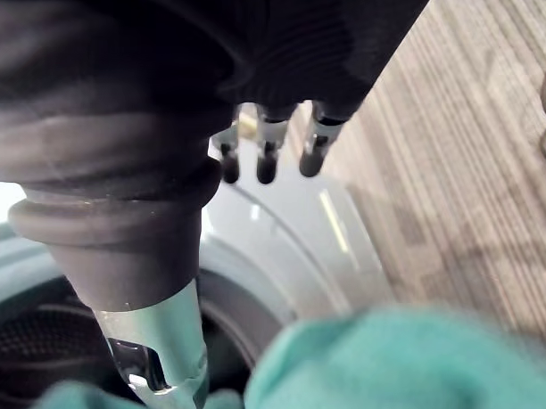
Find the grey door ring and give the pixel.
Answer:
(289, 257)

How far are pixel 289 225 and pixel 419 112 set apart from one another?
13.06 inches

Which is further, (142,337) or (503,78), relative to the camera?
(503,78)

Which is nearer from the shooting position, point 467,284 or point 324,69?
point 324,69

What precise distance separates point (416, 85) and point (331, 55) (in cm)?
49.9

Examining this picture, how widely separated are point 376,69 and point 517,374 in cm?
10.5

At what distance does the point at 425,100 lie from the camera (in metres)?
0.471

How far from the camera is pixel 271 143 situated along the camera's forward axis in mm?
143

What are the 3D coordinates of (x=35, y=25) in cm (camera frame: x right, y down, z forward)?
(-3.0, -2.2, 3.3)

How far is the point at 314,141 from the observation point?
0.148 meters

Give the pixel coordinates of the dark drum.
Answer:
(20, 337)

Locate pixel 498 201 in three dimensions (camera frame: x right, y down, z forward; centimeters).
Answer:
(32.4, -0.4, 40.2)

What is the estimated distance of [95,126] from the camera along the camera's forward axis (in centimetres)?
4.2

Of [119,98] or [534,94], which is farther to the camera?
[534,94]

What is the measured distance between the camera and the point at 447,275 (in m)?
0.438

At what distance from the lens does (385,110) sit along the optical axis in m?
0.513

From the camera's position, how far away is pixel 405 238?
18.93 inches

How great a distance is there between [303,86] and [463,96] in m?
0.474

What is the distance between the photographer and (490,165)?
1.348 feet
